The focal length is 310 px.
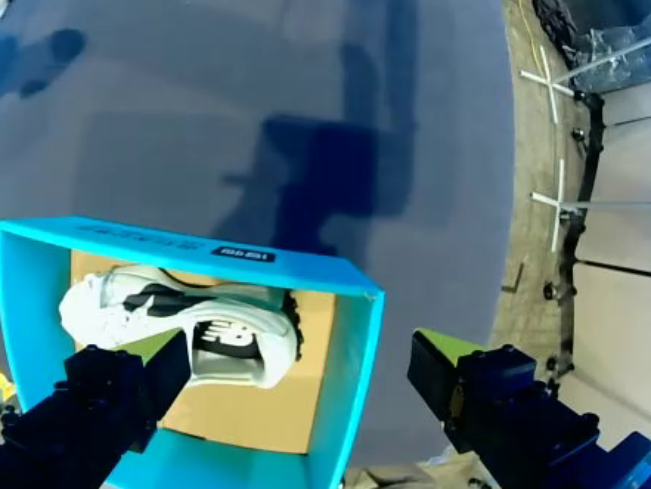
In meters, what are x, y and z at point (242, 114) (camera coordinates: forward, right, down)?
(0.331, -0.095, -0.150)

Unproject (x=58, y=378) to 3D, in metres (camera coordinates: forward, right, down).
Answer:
(0.279, -0.356, 0.198)

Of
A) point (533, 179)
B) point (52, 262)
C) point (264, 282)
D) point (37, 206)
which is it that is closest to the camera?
point (264, 282)

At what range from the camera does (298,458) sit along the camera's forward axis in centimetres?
37.2

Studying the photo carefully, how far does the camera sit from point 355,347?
25.6 cm

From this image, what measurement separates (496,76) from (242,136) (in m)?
0.379

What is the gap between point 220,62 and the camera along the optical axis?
0.320m

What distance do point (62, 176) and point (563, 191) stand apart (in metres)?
1.868

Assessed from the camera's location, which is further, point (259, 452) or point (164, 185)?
point (259, 452)

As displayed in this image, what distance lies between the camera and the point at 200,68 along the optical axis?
31.8 centimetres

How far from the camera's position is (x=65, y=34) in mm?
276

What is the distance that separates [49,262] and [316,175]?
352 mm

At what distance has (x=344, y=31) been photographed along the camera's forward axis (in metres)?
0.334

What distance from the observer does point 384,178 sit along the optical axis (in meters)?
0.360

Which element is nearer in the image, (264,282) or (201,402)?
(264,282)

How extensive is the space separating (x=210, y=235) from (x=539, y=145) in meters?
1.555

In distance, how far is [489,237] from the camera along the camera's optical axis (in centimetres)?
38.6

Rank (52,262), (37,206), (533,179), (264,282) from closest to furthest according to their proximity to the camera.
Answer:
(264,282), (52,262), (37,206), (533,179)

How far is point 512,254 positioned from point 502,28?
1.125 metres

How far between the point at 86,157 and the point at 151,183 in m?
0.114

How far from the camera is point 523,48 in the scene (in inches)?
46.10

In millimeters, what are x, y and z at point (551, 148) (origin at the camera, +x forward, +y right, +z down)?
(1234, 1168, -449)

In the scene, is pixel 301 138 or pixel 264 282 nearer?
pixel 264 282
